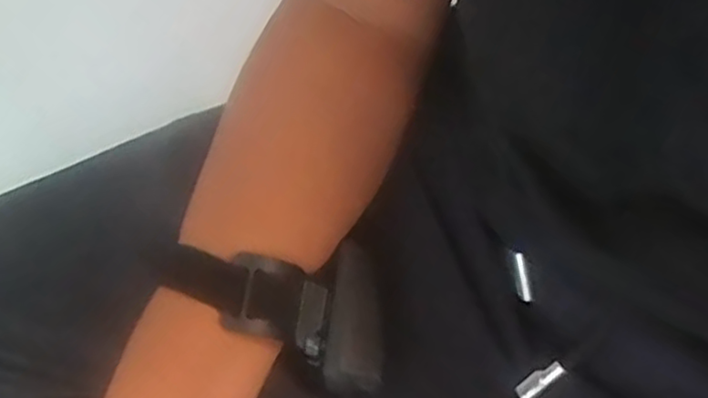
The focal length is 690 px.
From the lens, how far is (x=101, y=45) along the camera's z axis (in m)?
0.59

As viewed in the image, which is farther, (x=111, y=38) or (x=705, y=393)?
(x=111, y=38)

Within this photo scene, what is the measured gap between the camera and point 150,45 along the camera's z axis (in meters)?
0.66

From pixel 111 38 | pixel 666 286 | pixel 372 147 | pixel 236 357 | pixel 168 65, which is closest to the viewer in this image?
pixel 666 286

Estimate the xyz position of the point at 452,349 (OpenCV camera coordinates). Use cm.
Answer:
(5.0, 7.7, 35.8)

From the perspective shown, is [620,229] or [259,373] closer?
[620,229]

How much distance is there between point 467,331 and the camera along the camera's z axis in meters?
0.36

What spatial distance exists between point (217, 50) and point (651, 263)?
55.7cm

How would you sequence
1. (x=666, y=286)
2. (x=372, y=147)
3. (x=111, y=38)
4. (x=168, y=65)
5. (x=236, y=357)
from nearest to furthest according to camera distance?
1. (x=666, y=286)
2. (x=236, y=357)
3. (x=372, y=147)
4. (x=111, y=38)
5. (x=168, y=65)

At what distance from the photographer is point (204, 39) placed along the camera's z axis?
2.353 ft

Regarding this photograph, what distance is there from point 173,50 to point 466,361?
481 millimetres

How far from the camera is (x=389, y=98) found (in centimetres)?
35.4

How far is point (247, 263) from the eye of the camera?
1.052 ft

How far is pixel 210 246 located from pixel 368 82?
113mm

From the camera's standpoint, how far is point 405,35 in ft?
1.14

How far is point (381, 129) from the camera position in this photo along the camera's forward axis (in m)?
0.35

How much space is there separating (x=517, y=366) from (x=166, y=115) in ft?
1.65

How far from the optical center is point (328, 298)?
0.34 metres

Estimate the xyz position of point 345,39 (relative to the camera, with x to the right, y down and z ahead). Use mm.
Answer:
(-4, -79, 338)

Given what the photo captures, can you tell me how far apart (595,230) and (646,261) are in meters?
0.02

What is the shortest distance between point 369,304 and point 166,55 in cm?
45.4

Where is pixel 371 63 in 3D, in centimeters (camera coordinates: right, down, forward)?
(0.9, -6.9, 34.6)

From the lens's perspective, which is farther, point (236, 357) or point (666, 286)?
point (236, 357)
